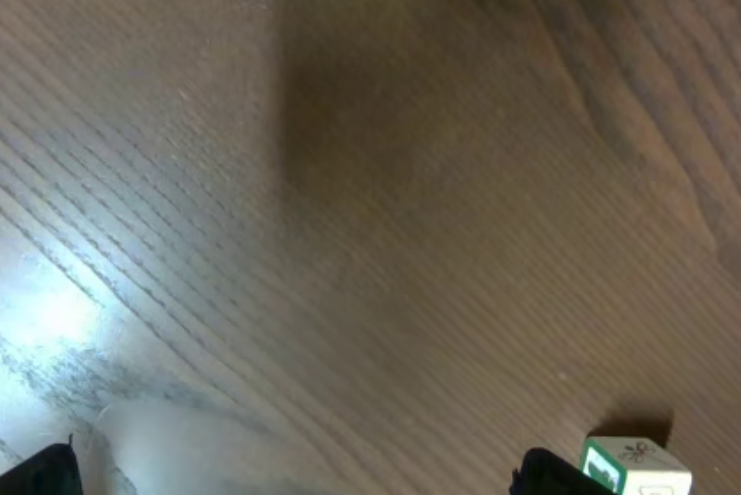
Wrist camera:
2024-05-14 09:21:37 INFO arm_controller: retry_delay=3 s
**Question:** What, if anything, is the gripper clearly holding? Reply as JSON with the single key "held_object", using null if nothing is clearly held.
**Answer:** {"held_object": null}

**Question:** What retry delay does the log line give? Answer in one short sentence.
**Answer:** The log line gives a retry delay of 3 s.

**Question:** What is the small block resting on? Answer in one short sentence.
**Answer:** The small block is resting on a brown wood-grain surface.

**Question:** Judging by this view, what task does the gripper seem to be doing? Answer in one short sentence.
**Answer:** It seems to be moving near a small block, perhaps to pick it up, though the exact task isn't clear.

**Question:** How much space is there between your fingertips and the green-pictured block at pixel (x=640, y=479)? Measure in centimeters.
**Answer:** roughly 20.6 cm

